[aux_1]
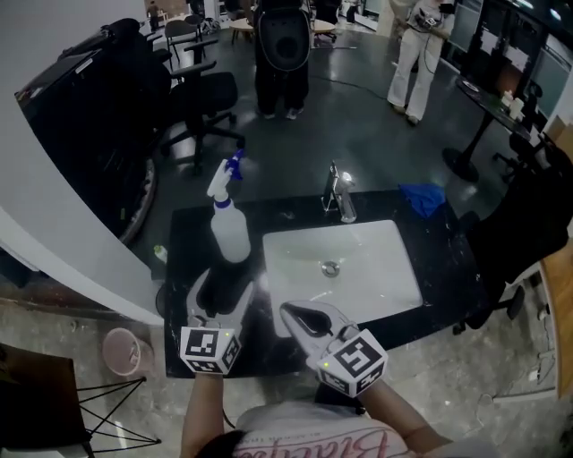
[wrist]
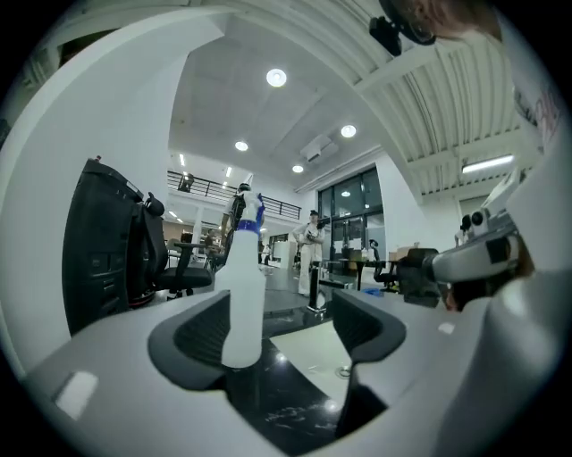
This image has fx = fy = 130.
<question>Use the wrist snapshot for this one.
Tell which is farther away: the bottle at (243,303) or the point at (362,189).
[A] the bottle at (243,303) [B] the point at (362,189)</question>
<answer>[B] the point at (362,189)</answer>
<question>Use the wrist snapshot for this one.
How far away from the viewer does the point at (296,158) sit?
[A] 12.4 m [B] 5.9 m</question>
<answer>[B] 5.9 m</answer>
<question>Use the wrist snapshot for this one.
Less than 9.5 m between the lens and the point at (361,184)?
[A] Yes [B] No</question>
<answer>[A] Yes</answer>
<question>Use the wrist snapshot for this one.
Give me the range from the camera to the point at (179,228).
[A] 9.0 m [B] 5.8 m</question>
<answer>[B] 5.8 m</answer>
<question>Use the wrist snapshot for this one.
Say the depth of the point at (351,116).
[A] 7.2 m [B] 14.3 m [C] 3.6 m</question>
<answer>[C] 3.6 m</answer>
